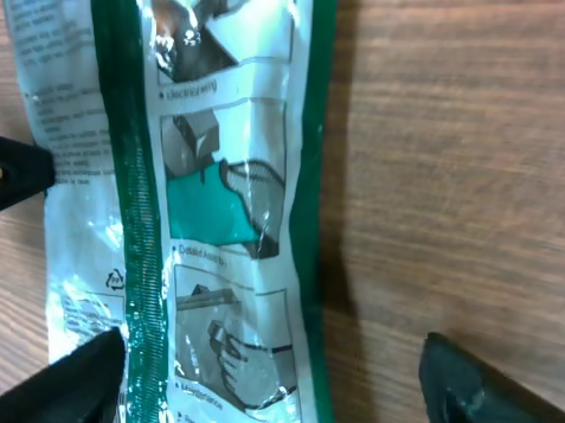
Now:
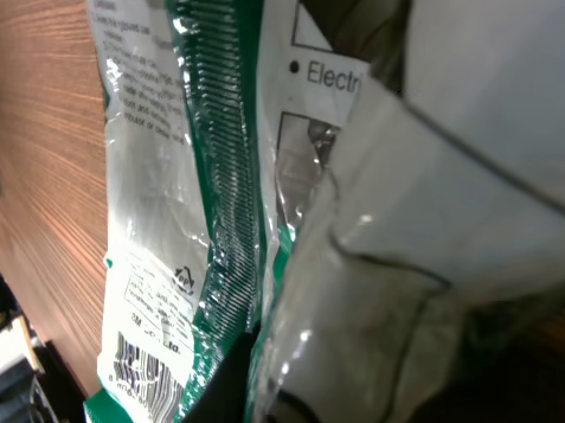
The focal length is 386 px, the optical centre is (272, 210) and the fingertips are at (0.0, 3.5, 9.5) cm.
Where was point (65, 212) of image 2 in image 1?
out of view
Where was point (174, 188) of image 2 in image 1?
[97, 217]
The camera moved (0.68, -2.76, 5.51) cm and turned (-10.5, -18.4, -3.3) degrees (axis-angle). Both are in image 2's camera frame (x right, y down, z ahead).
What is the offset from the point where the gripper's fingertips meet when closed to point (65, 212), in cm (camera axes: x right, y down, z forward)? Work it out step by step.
Match in image 1: out of view, so can't triangulate
Estimated depth ≈ 22.4 cm
Right of the camera = (x - centre x) * depth / focal length = (65 - 272) * 22.4 / 386 = -12.0 cm
Down from the camera = (y - centre y) * depth / focal length = (212 - 210) * 22.4 / 386 = 0.1 cm
Offset = (right, down, depth) - fingertips = (-12.0, 0.1, 22.4) - (0.0, 3.5, 9.5) = (-12.0, -3.4, 12.9) cm
Between the fingers? no
